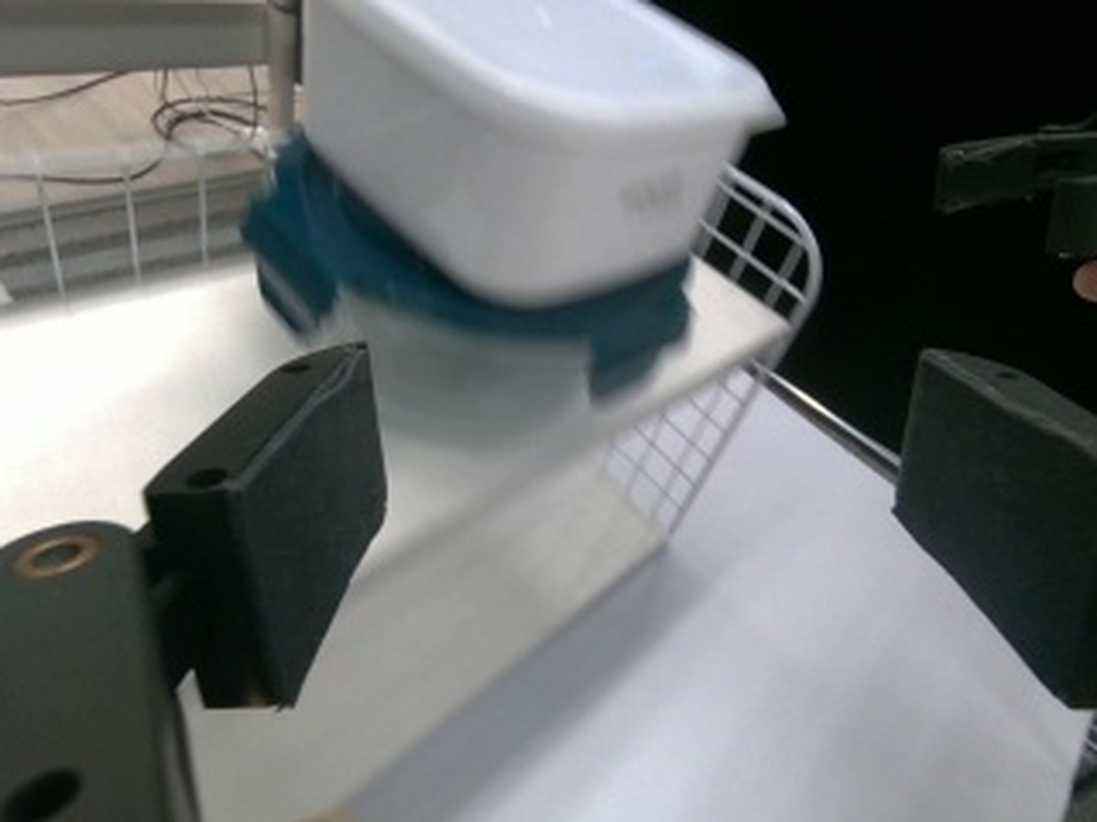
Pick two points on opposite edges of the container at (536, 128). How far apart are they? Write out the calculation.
Physical span ≈ 13.1 cm
Edge pixels: (320, 152), (738, 152)
Span in pixels = 738 − 320 = 418 px
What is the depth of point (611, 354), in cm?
22.9
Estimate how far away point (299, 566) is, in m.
0.08
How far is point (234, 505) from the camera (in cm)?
6.9
